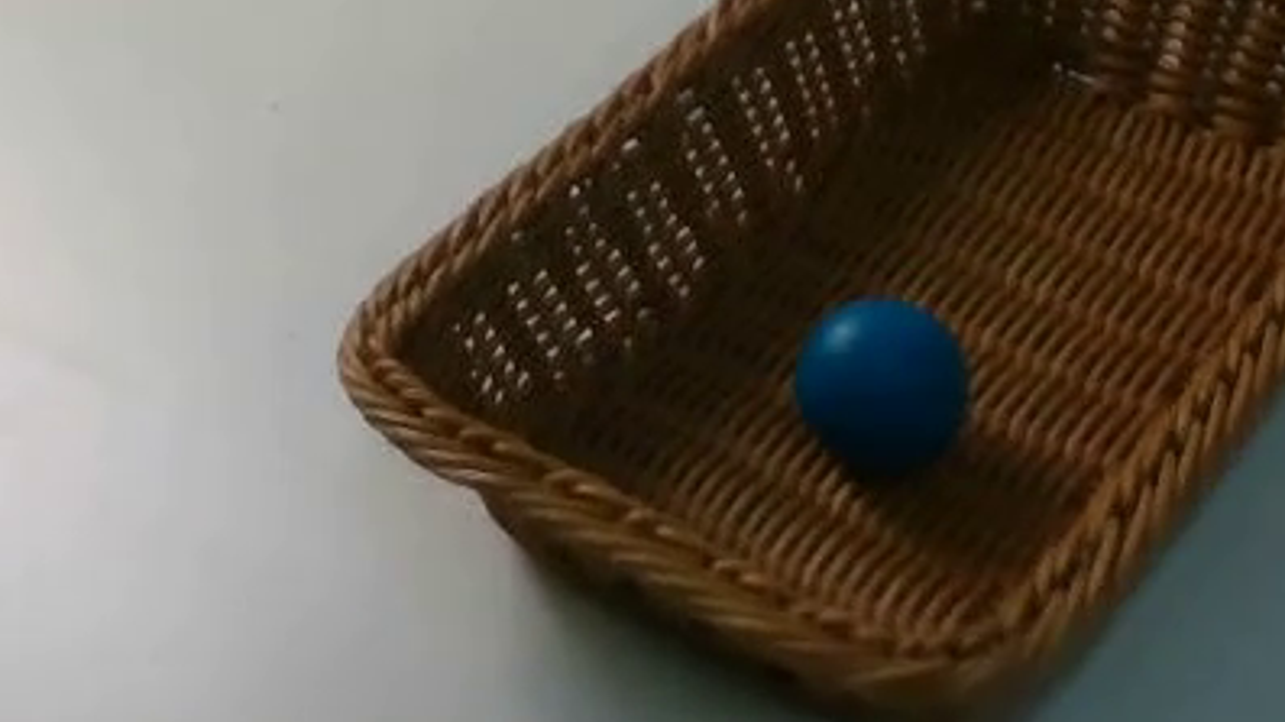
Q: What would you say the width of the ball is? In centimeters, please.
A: 4.5 centimeters.
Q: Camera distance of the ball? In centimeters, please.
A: 48.0 centimeters.
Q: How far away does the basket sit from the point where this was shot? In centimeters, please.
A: 42.3 centimeters.
